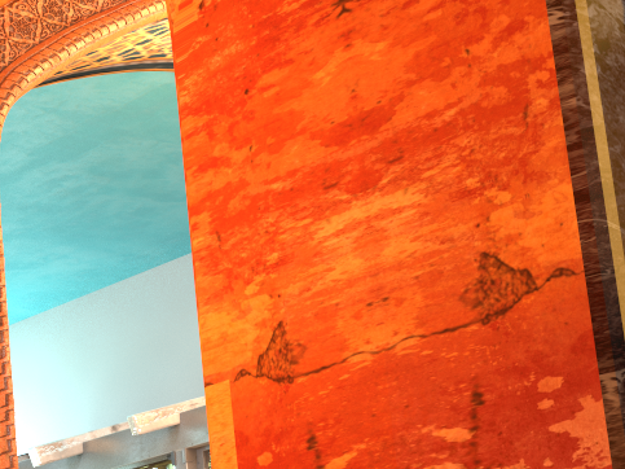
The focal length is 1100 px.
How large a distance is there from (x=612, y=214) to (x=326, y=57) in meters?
0.82

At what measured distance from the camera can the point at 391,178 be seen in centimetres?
241

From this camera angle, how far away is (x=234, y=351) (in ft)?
8.82

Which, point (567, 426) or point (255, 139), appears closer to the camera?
point (567, 426)

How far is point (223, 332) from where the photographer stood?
272cm

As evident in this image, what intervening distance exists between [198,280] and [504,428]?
0.96 meters

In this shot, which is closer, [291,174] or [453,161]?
[453,161]

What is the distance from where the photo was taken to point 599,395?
1950mm

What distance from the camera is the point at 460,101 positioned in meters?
2.31

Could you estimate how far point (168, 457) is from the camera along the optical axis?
863 centimetres

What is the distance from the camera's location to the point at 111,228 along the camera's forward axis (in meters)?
10.4

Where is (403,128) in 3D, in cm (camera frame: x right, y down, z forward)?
(18, -22, 241)

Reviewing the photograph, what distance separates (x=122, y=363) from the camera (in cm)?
1166

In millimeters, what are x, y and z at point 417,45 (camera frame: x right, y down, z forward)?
(204, -389, 2413)

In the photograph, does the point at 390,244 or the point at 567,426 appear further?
the point at 390,244

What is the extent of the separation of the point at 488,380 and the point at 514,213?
0.33 meters

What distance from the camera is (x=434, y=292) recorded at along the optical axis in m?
2.28

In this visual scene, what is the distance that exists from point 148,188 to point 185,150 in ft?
21.9

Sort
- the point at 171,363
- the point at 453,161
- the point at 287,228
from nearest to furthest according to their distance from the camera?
the point at 453,161 < the point at 287,228 < the point at 171,363

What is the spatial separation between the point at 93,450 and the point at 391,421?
23.4 ft

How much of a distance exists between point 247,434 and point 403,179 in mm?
681

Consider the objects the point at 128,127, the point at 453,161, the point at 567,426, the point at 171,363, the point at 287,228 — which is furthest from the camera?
the point at 171,363

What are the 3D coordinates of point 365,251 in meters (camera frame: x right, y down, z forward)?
(0.10, 0.03, 2.44)
